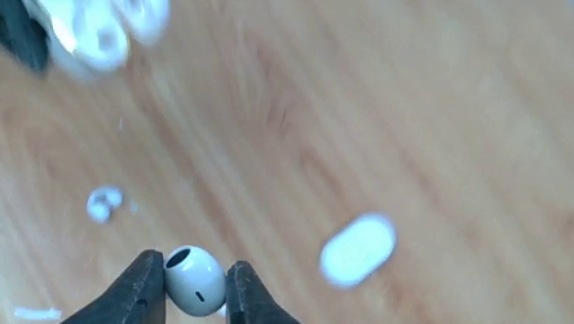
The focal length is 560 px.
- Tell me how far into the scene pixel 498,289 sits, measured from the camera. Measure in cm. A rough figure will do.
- approx. 50 cm
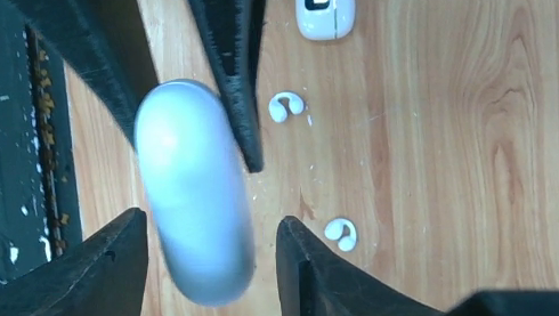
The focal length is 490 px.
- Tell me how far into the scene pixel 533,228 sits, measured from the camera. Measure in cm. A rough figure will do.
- approx. 41 cm
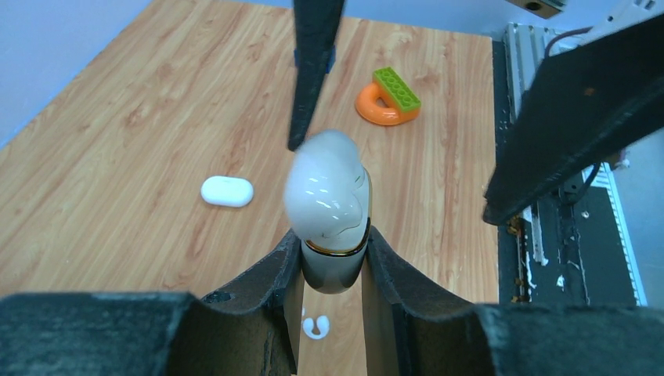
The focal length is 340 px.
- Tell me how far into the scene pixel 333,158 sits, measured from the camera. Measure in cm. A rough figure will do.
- approx. 11 cm
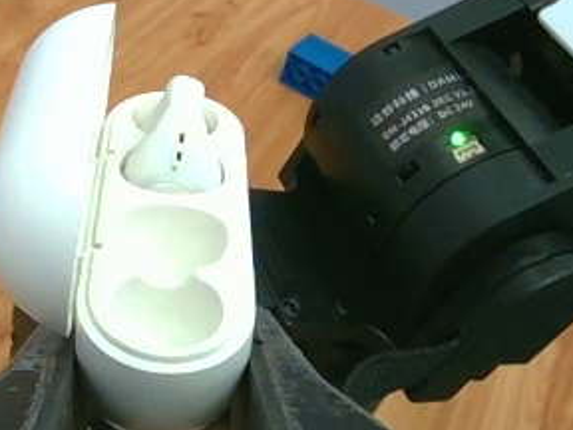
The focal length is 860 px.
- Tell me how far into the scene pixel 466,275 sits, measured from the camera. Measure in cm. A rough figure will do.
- approx. 21 cm
